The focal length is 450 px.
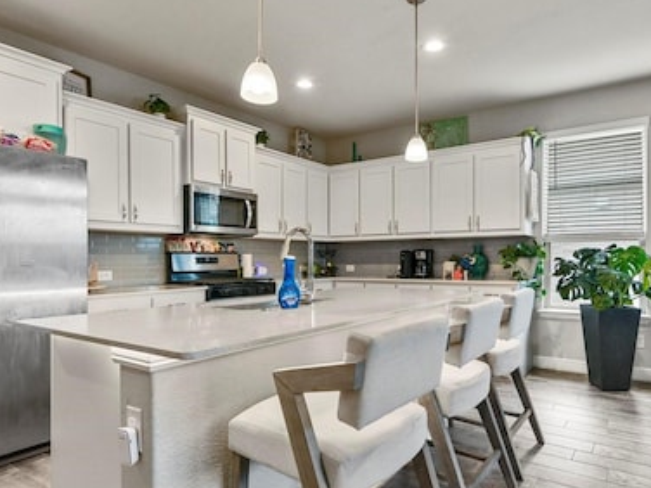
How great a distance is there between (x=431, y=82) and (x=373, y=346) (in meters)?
3.65

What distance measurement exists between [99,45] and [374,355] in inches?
143

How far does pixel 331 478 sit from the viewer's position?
1.17 metres

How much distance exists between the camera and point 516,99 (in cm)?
454

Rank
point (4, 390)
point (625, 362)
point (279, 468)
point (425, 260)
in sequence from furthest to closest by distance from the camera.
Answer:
point (425, 260), point (625, 362), point (4, 390), point (279, 468)

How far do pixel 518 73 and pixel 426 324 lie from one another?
3484 mm

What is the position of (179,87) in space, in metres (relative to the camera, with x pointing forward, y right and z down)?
(4.49, -1.36, -1.48)

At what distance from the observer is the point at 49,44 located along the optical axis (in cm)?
366

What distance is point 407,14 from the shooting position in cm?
300

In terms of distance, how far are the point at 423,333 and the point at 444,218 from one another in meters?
3.75

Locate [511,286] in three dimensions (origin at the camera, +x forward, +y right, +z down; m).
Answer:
(4.06, 1.78, 0.41)

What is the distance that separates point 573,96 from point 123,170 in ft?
13.8

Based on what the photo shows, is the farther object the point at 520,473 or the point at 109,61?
the point at 109,61

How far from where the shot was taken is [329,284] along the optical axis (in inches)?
216

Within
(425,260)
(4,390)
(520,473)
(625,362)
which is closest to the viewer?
(520,473)

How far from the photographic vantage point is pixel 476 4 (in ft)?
9.31

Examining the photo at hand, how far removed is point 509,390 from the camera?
3.66m

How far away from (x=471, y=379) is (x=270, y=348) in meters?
0.86

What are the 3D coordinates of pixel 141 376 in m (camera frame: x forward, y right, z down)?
(1.30, -0.51, 0.38)

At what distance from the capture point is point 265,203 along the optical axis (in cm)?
488

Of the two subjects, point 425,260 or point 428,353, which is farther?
point 425,260

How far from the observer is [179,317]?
75.1 inches

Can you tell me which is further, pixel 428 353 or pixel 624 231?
pixel 624 231
